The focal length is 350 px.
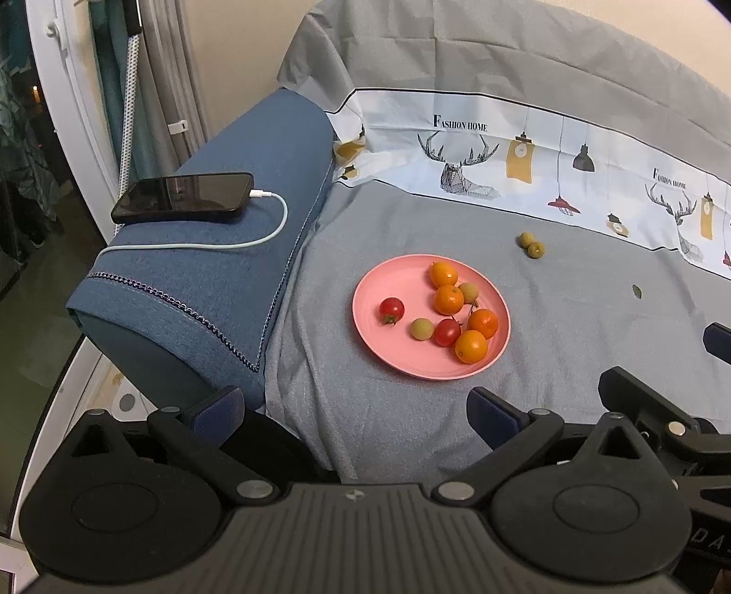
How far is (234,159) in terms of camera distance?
40.3 centimetres

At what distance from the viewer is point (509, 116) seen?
62.1 centimetres

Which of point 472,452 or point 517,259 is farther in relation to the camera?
point 517,259

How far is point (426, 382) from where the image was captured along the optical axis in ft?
1.196

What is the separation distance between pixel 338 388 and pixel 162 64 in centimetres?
78.5

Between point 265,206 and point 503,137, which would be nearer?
point 265,206

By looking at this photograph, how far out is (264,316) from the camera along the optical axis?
0.366m

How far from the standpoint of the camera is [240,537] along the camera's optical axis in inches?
1.70

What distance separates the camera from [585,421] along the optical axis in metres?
0.323

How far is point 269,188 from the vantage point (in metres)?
0.393

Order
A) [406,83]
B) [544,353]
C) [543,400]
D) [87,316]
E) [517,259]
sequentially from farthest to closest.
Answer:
[406,83] > [517,259] > [544,353] > [543,400] > [87,316]

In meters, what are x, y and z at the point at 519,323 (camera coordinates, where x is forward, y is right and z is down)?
(0.424, 0.205, 0.034)

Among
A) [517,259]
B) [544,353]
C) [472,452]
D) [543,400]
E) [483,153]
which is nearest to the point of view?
[472,452]

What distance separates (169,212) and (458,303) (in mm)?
345

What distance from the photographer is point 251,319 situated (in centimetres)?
32.9

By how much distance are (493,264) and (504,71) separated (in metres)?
0.440

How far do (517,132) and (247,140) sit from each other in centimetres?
55.5

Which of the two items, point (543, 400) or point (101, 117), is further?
point (101, 117)

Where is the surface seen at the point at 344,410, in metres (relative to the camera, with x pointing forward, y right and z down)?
(0.340, -0.021, 0.117)

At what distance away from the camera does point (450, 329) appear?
0.384 meters

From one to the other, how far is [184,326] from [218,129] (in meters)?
0.966

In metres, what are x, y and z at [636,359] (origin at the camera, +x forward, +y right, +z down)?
(0.375, 0.392, 0.087)

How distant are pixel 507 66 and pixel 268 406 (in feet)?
2.476
